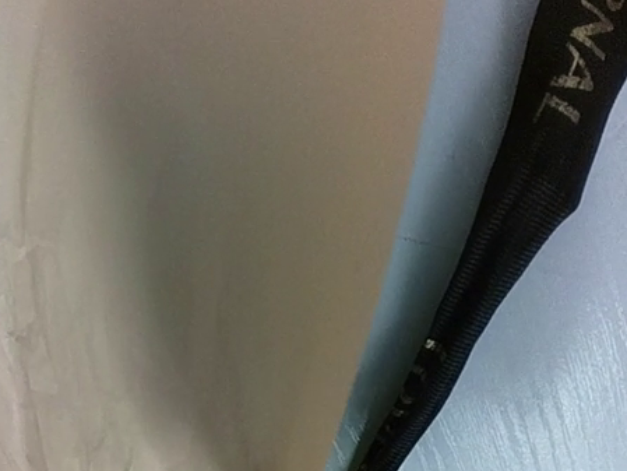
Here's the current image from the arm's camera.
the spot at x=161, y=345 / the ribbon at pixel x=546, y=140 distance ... 0.11 m
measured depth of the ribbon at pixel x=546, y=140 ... 0.08 m
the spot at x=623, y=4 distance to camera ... 0.07 m
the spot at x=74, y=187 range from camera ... 0.12 m
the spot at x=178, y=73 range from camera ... 0.10 m
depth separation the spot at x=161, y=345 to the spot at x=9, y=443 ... 0.04 m
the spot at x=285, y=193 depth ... 0.10 m
